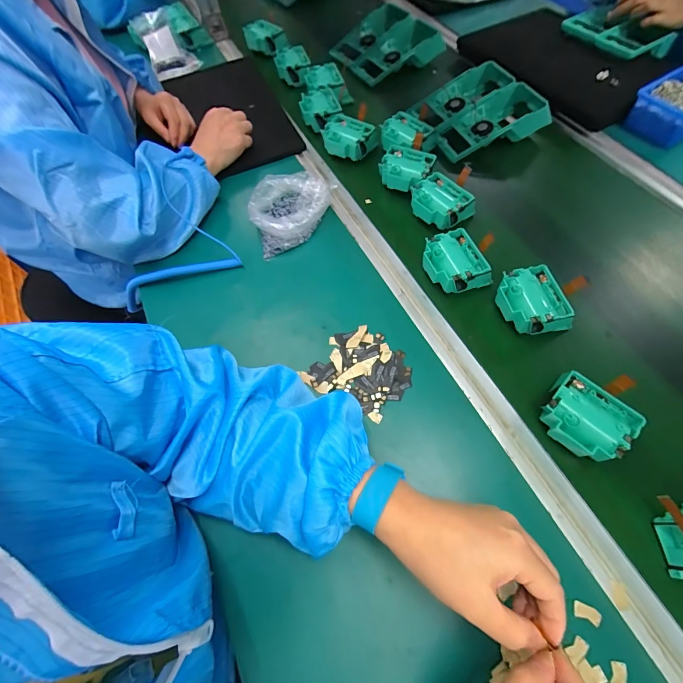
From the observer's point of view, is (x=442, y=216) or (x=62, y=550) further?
(x=442, y=216)

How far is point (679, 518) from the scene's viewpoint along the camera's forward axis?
0.291 m

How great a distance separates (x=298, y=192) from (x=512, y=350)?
1.230 ft

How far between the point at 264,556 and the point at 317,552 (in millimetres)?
69

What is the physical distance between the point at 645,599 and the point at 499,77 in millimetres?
811

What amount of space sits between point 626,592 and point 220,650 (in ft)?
1.148

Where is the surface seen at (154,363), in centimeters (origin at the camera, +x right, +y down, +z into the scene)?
(-15.0, 1.8, 27.7)

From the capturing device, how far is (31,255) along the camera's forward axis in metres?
0.536

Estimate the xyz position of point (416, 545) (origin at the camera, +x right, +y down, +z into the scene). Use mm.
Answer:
(53, 146, 246)

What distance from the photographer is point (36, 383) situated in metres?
0.196

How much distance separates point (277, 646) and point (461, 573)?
0.186 m

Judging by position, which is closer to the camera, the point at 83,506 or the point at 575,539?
the point at 83,506

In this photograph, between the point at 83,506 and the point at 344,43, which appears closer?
the point at 83,506

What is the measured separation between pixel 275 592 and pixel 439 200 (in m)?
0.506

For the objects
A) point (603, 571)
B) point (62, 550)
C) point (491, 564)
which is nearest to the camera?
point (62, 550)

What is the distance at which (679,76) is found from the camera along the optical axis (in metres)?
0.586

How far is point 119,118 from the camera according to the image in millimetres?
468

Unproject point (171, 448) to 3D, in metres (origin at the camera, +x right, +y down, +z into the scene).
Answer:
(-0.136, 0.085, 0.275)

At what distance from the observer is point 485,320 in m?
0.429

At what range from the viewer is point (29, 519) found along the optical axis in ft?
0.596

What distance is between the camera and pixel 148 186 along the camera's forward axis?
1.480ft

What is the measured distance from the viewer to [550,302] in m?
0.399

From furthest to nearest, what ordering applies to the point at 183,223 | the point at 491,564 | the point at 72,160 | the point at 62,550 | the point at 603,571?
the point at 183,223, the point at 72,160, the point at 603,571, the point at 491,564, the point at 62,550
